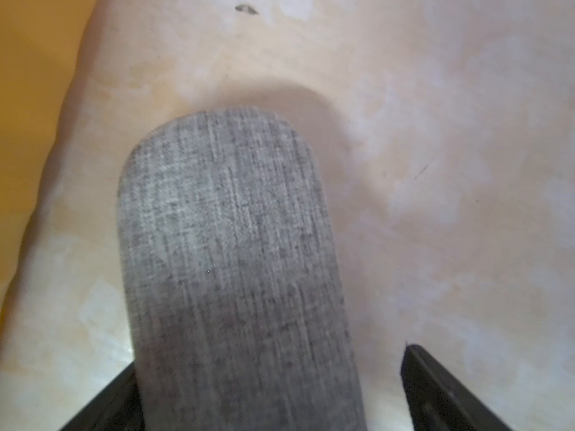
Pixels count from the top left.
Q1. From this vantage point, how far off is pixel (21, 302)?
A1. 10.5 centimeters

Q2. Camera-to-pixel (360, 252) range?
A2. 11.0 centimeters

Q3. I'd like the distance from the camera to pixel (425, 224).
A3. 11.1 centimeters

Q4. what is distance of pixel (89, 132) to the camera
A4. 10.3 centimeters

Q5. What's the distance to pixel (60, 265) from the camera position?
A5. 10.5 centimeters

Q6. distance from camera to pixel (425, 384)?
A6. 8.7 centimeters

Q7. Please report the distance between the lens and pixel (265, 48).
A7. 10.5 centimeters

